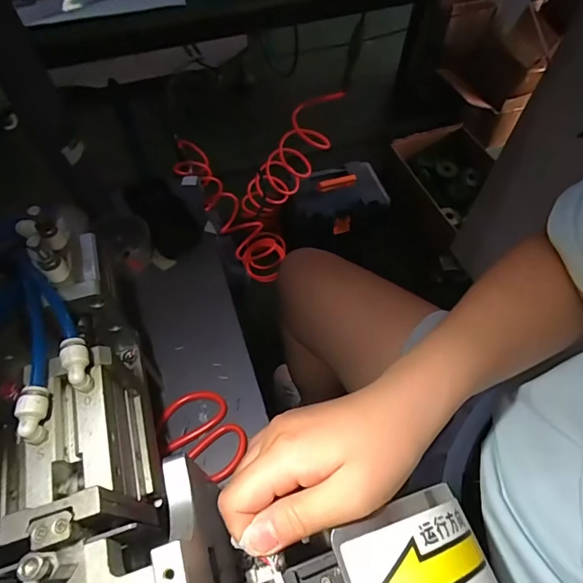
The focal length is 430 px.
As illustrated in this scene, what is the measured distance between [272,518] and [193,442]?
0.178 metres

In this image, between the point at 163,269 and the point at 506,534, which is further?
the point at 163,269

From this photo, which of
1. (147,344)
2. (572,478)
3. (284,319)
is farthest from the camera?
(284,319)

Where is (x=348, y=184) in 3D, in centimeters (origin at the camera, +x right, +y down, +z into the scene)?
(16.8, -31.8, 126.1)

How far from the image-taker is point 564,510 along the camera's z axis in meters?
0.270

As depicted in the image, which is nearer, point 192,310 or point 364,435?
point 364,435

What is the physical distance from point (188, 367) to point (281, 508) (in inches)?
8.87

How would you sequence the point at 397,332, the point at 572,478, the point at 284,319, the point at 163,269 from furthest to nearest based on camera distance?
the point at 284,319
the point at 397,332
the point at 163,269
the point at 572,478

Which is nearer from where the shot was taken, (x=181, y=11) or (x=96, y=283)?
(x=96, y=283)

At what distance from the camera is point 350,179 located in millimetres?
1260

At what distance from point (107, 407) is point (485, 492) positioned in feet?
0.875

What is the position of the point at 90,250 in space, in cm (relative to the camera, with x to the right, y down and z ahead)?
(-13.9, -2.8, 29.3)

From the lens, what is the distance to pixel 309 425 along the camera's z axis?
0.732 ft

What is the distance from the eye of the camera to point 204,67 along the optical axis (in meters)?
1.683

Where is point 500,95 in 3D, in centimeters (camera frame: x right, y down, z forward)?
(73.0, -68.3, 148.4)

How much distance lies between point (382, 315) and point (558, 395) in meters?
0.275

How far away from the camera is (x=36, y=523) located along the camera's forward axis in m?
0.178

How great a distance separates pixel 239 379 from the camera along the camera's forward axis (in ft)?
1.329

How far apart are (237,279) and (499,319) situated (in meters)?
0.839

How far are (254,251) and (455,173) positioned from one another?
2.495 feet

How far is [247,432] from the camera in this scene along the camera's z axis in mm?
381

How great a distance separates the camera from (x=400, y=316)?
556 mm

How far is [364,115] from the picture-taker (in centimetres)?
151.0
